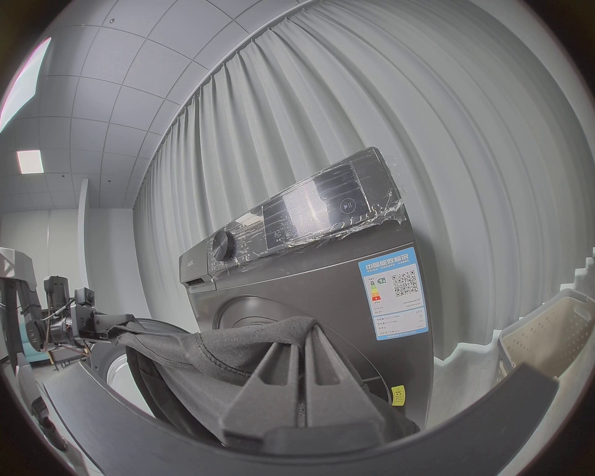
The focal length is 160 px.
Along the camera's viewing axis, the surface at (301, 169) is 0.79 m out.
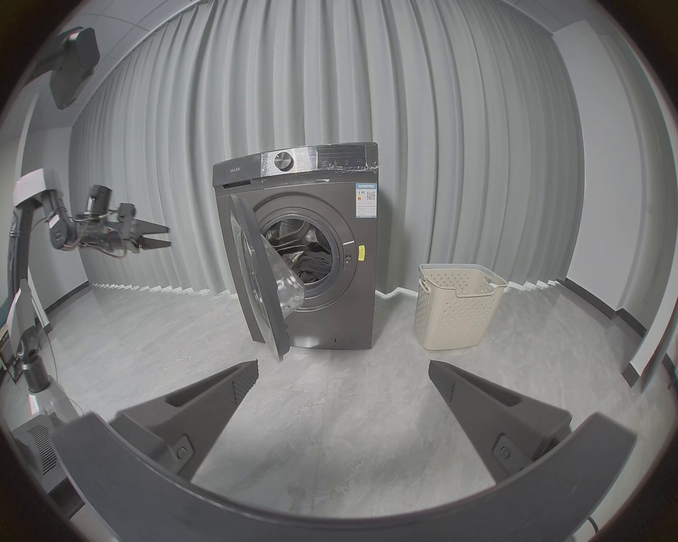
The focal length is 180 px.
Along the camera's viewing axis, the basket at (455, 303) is 0.66 m out.
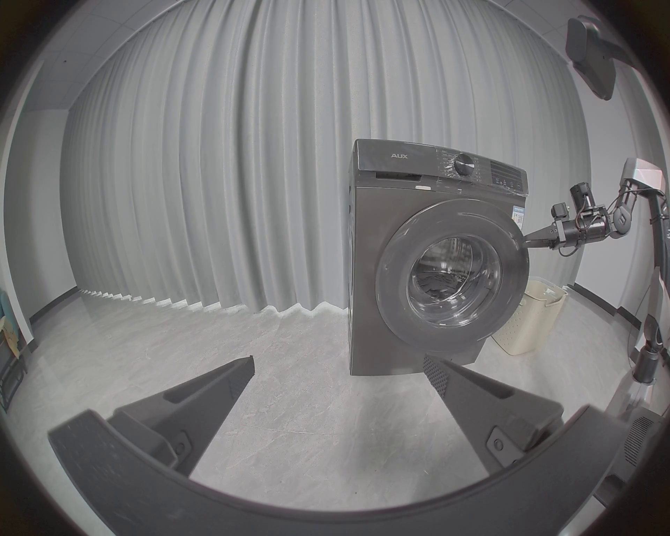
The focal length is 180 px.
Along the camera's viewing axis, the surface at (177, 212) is 0.93 m out.
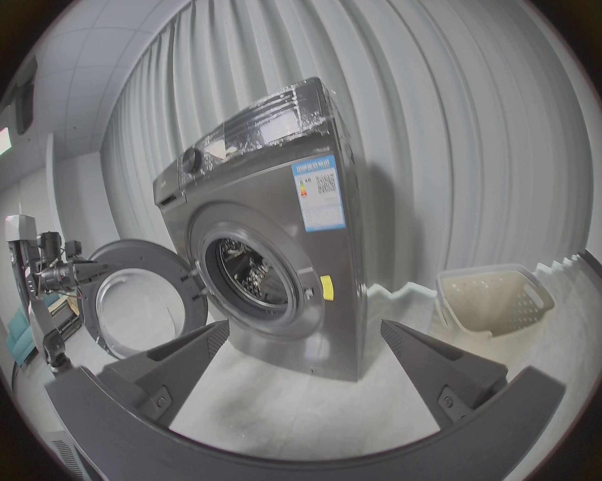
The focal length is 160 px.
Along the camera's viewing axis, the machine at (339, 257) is 0.27 m out.
